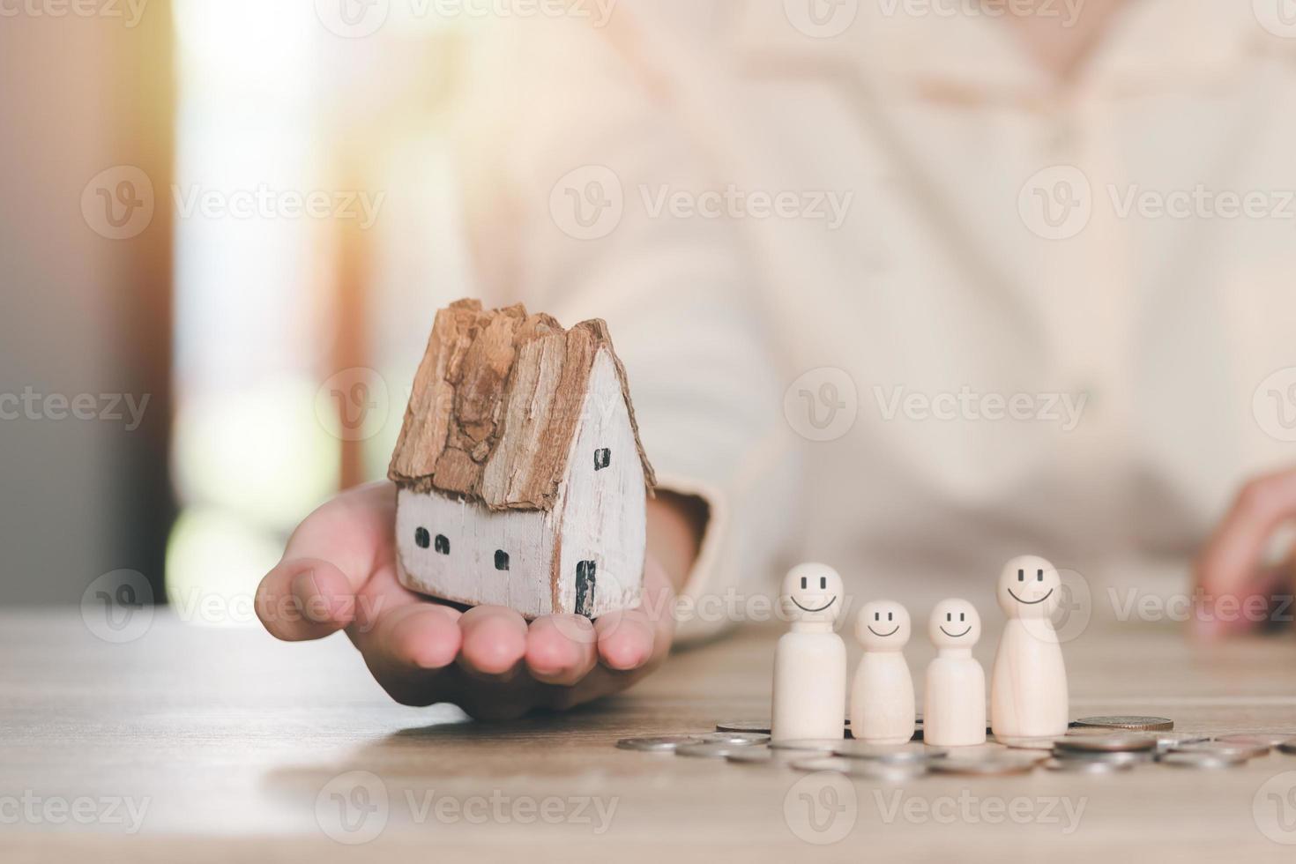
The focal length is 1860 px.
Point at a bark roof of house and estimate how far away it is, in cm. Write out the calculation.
Pixel: (502, 407)
Edge pixels: (406, 487), (603, 321)
Apparent size = √((603 − 406)² + (487 − 321)²) = 258 px
True size ≈ 6.0 cm
Distance from the camera = focal length × true size ÷ apparent size = 1860 × 6.0 ÷ 258 = 43.3 cm
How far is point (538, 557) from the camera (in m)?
0.42
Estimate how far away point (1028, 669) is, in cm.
43.7
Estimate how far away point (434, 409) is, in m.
0.44
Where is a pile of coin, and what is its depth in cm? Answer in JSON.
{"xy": [1017, 752], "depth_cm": 41.1}
